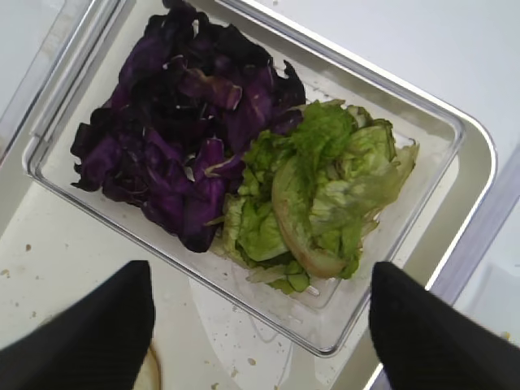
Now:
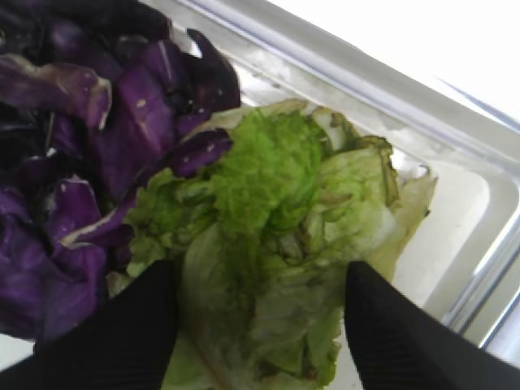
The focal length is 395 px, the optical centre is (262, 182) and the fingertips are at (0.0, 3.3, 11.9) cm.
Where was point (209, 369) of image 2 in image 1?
[286, 236]
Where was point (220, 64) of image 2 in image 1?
[297, 81]
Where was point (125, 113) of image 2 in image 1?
[246, 102]
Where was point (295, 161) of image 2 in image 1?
[338, 120]
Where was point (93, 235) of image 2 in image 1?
[221, 169]
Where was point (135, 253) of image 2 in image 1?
[245, 177]
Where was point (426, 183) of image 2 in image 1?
[413, 148]
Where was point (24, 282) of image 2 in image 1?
[174, 200]
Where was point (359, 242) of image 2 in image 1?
[372, 172]
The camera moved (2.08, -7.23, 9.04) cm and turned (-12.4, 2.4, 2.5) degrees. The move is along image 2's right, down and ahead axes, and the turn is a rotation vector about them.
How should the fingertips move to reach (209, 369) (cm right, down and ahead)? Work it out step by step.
In image 1: (286, 236)
Lens distortion: small
Corrected for the turn = (286, 236) rotated by (12.4, -2.4, -2.5) degrees = (270, 149)
Disparity in y = 149 - 369 = -220 px
Pixels from centre = 149 - 182 = -33 px
Depth = (focal length · move down - pixels from centre · move ahead) / disparity = (395 · (-7.23) - (-33) · 9.04) / (-220) = (-2855.85 - (-298.32)) / (-220) = -2557.53 / (-220) = 11.6 cm
Right of the camera = (x - centre x) · depth / focal length = (209 - 262) · 11.6 / 395 = -1.6 cm
Down from the camera = (y - centre y) · depth / focal length = (369 - 182) · 11.6 / 395 = 5.5 cm
Offset = (right, down, depth) - fingertips = (-1.6, 5.5, 11.6) - (0.0, 3.3, 11.9) = (-1.6, 2.2, -0.3) cm
Would closing now pinch that exact spot? no
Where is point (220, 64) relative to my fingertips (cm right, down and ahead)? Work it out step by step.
In image 1: (297, 81)
Lens distortion: small
Corrected for the turn = (297, 81) rotated by (12.4, -2.4, -2.5) degrees = (276, -18)
Disparity in y = -18 - 64 = -82 px
Pixels from centre = -18 - 182 = -200 px
Depth = (focal length · move down - pixels from centre · move ahead) / disparity = (395 · (-7.23) - (-200) · 9.04) / (-82) = (-2855.85 - (-1808)) / (-82) = -1047.85 / (-82) = 12.8 cm
Right of the camera = (x - centre x) · depth / focal length = (220 - 262) · 12.8 / 395 = -1.4 cm
Down from the camera = (y - centre y) · depth / focal length = (64 - 182) · 12.8 / 395 = -3.8 cm
Offset = (right, down, depth) - fingertips = (-1.4, -3.8, 12.8) - (0.0, 3.3, 11.9) = (-1.4, -7.1, 0.9) cm
Would closing now pinch that exact spot? no
